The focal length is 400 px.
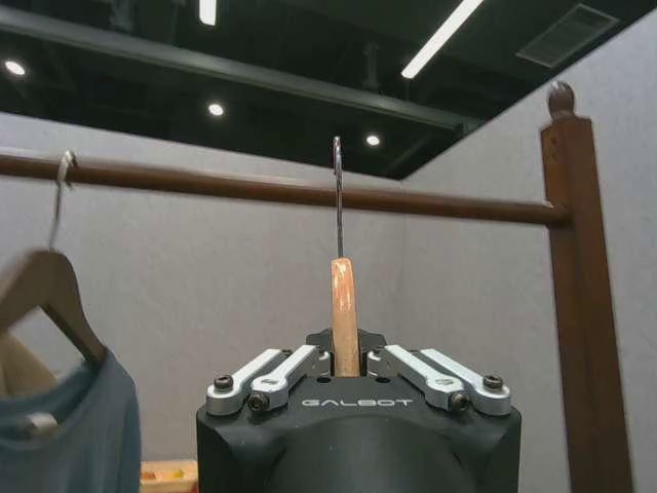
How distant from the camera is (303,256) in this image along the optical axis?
103.7 centimetres

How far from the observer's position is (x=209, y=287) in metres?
0.957

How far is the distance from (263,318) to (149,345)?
0.263m

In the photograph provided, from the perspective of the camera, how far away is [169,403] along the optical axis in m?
0.888

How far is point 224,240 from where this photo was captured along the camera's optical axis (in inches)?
38.68

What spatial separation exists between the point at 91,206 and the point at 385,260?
769 millimetres

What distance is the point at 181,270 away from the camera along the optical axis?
0.942m

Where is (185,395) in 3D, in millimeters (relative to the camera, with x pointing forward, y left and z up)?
(897, 310, -328)

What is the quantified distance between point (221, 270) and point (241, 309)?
0.350 feet

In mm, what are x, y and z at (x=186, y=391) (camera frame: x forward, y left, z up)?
(900, 309, -320)

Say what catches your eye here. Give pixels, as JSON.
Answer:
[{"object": "thin metal hook", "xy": [337, 196]}]

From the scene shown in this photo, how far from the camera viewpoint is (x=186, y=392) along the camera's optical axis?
90.0 centimetres

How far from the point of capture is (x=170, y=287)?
36.62 inches

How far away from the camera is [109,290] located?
2.908 ft
